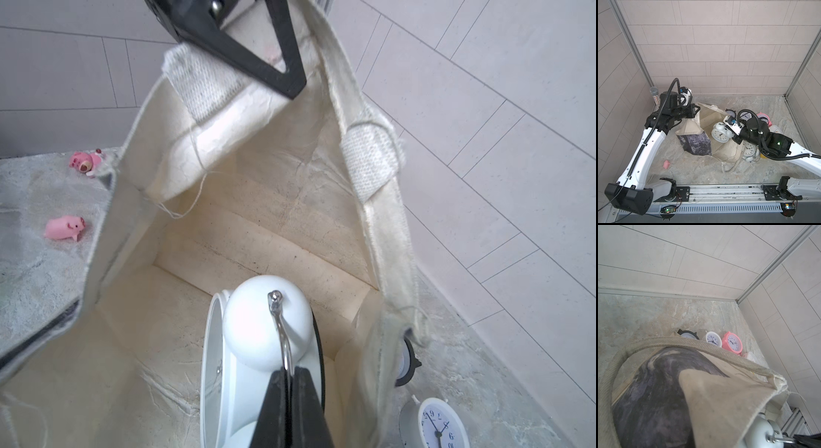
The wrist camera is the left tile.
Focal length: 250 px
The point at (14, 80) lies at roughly 0.45 m from the camera.
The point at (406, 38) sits 0.52 m from the camera.
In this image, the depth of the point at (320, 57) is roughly 0.16 m.
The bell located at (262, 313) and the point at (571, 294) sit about 0.57 m from each other.
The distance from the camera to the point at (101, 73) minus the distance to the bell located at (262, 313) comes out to 0.39 m.
